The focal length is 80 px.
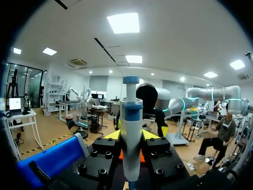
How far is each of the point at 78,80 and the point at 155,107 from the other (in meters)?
5.813

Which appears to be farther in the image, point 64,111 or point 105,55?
point 64,111

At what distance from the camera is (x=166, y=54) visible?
2.277 m

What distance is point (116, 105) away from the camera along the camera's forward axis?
13.105 feet

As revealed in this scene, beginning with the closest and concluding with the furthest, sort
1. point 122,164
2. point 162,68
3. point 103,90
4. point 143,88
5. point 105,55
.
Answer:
point 143,88 < point 122,164 < point 105,55 < point 162,68 < point 103,90

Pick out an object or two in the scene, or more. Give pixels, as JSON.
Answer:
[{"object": "pipette", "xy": [131, 130]}]

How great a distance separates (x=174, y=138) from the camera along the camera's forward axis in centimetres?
202.2

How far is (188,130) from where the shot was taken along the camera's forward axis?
2.897 meters

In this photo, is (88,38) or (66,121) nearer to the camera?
(88,38)

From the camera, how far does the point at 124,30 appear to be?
4.376ft

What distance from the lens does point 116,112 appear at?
4007mm

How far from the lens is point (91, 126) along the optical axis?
7.615ft

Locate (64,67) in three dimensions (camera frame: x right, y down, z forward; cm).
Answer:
(-371.9, -180.7, 338.8)

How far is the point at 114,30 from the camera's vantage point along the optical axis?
1324mm

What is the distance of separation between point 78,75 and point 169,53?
212.12 inches

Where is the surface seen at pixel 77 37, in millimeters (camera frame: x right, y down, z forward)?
(-1413, -1648, 1441)

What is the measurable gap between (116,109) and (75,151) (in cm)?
387.9

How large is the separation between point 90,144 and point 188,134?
105.15 inches
